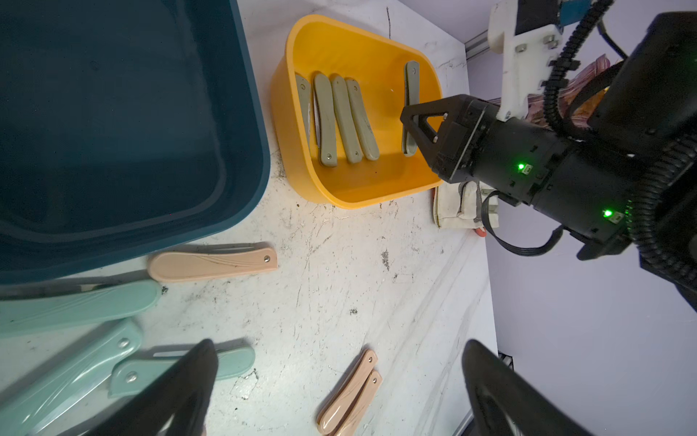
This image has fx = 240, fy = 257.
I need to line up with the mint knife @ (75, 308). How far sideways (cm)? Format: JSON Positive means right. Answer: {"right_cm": -16.8}
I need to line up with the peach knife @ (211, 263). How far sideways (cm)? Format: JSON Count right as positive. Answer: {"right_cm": -10.8}
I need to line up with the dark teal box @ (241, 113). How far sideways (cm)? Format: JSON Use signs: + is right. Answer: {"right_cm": -7.7}
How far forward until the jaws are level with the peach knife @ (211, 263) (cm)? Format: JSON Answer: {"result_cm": 10.2}
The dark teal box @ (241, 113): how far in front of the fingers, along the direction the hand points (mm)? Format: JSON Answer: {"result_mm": 136}
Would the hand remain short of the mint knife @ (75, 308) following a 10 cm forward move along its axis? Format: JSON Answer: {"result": false}
